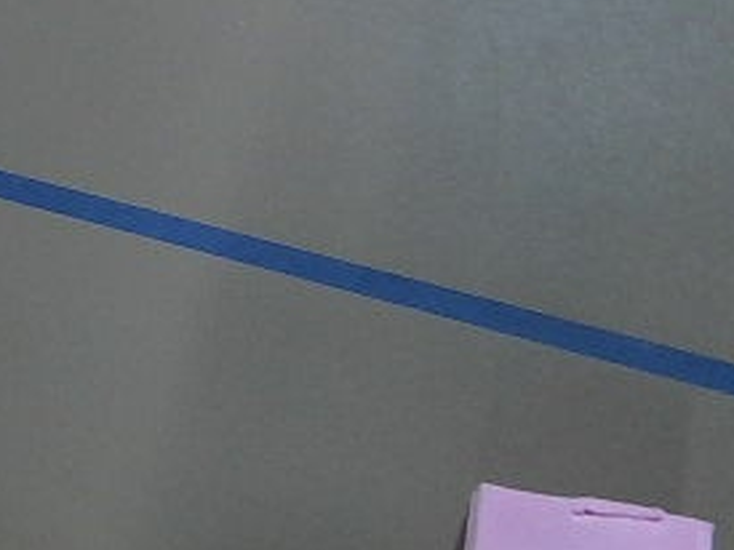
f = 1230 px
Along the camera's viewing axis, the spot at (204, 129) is 440 mm out.
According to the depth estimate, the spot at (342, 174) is 434 mm from the camera.
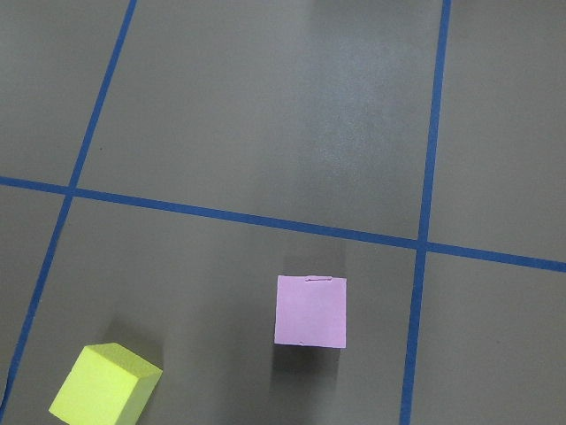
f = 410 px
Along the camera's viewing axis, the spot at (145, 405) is 406 mm out.
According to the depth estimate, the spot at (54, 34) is 531 mm from the camera.
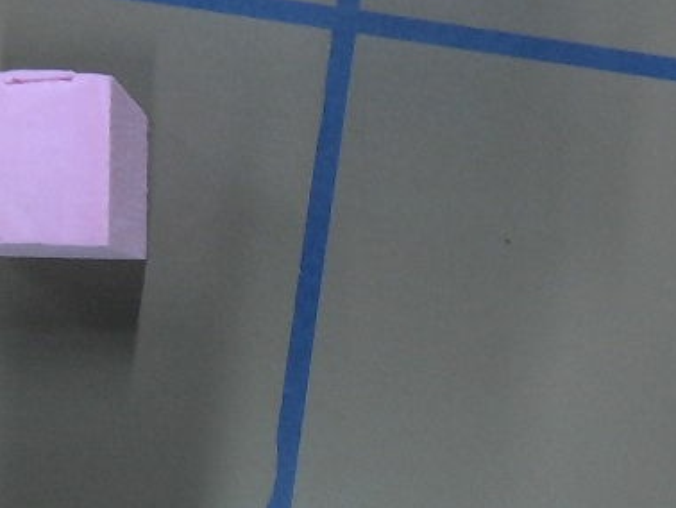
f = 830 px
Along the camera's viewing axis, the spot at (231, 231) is 373 mm out.
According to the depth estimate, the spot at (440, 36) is 383 mm from the camera.
